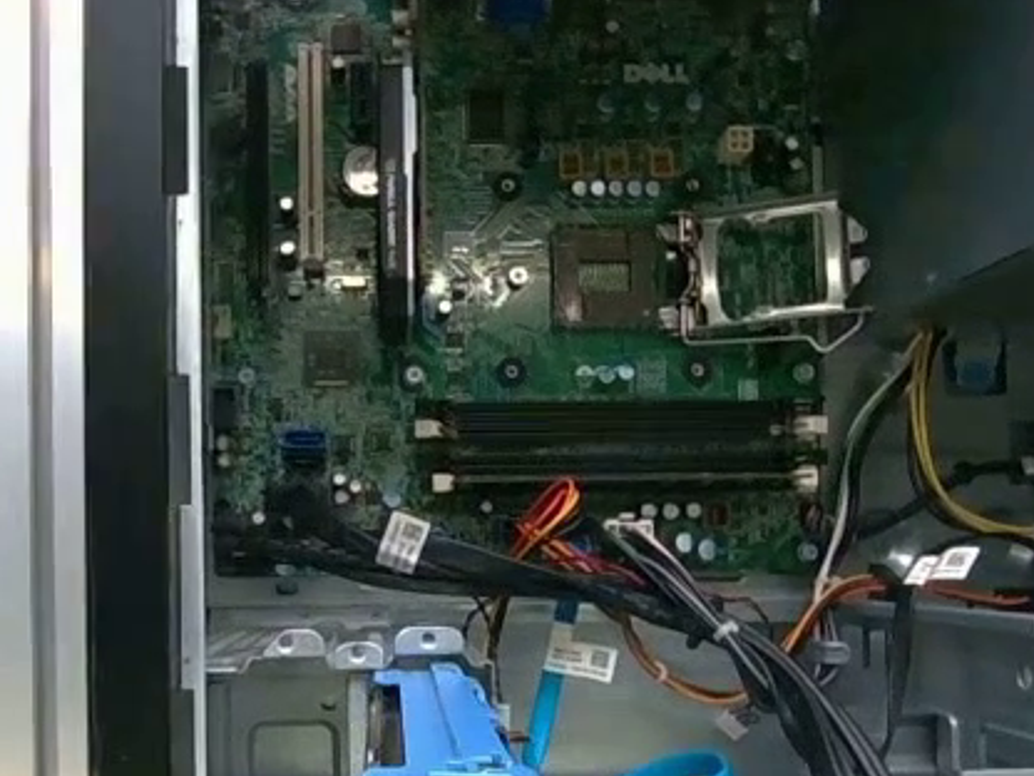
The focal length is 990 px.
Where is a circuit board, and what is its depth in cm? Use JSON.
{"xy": [448, 339], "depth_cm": 39.3}
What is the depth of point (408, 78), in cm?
32.6
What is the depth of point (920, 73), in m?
0.334
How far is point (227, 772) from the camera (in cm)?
40.1
